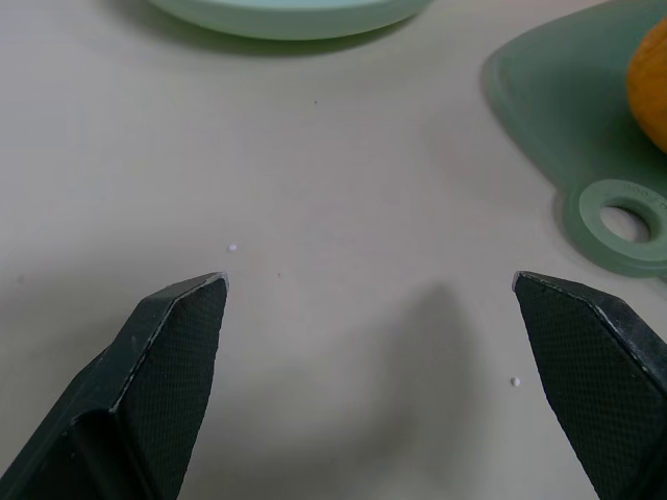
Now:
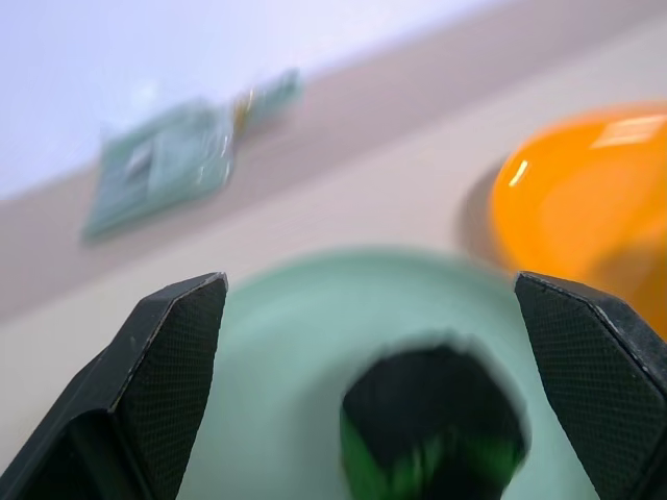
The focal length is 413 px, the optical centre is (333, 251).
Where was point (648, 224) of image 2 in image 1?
out of view
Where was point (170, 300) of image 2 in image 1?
on the gripper
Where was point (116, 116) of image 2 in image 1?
out of view
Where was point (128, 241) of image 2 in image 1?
out of view
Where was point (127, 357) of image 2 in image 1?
on the gripper
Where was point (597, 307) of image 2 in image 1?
on the gripper
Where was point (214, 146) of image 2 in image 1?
out of view
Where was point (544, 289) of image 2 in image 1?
on the gripper
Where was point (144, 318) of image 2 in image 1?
on the gripper
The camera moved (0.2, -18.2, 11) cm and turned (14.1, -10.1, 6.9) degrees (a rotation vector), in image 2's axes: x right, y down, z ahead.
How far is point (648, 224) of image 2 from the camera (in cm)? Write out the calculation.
Match in image 1: out of view, so can't triangulate
Depth by eye ~ 21.7 cm
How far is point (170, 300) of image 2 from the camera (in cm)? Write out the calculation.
Match in image 1: it moves with the camera, so can't triangulate
Depth by eye ~ 7.5 cm
